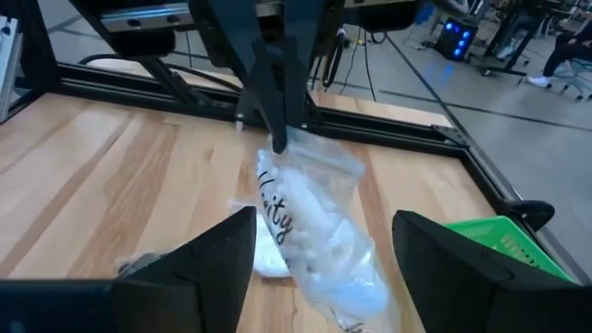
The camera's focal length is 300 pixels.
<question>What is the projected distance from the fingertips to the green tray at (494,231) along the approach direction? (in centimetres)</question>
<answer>Estimated 23.0 cm.</answer>
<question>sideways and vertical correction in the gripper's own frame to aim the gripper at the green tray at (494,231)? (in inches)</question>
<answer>The sideways and vertical offset from the gripper's axis to the green tray at (494,231) is 9.4 in to the right and 6.0 in down.</answer>
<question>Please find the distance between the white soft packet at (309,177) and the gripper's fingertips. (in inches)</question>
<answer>The white soft packet at (309,177) is 1.2 in away.</answer>
